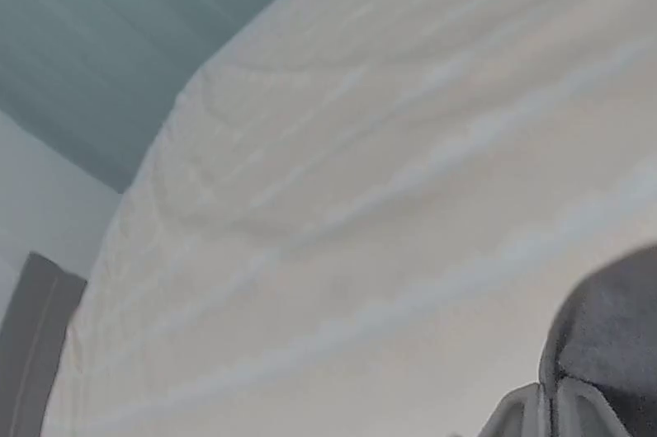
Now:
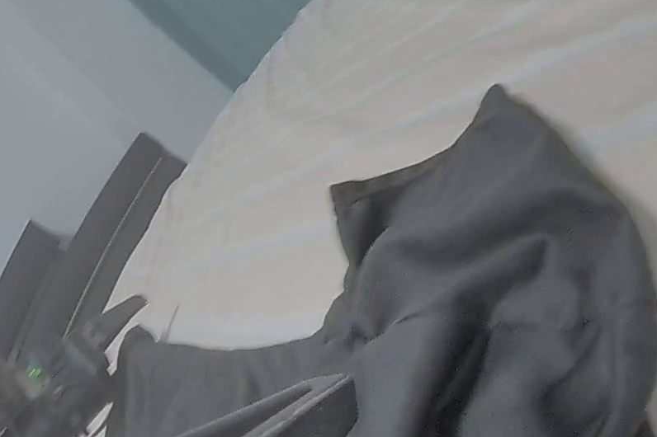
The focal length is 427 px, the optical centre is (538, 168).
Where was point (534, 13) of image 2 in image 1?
[461, 70]
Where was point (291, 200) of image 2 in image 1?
[217, 332]
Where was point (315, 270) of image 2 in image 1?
[279, 426]
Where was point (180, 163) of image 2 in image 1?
[79, 282]
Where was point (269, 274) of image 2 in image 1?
[216, 433]
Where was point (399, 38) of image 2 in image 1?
[300, 117]
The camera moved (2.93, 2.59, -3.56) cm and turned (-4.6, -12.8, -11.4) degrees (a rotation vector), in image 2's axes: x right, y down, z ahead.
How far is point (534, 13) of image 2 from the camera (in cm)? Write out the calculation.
Same point in image 1: (461, 70)
Lens distortion: small
With the camera's turn undone = (461, 70) rotated by (4.6, 12.8, 11.4) degrees = (581, 30)
Disparity in x = 581 − 534 = 47 px
Pixels from centre = 581 − 538 = 43 px
Depth = (focal length × move right − pixels from centre × move ahead) / disparity = (427 × 2.93 − 43 × (-3.56)) / 47 = (1251.11 − (-153.08)) / 47 = 1404.19 / 47 = 29.9 cm
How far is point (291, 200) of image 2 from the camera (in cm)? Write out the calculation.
Same point in image 1: (217, 332)
Lens distortion: too large to triangulate
Depth ≈ 33.3 cm
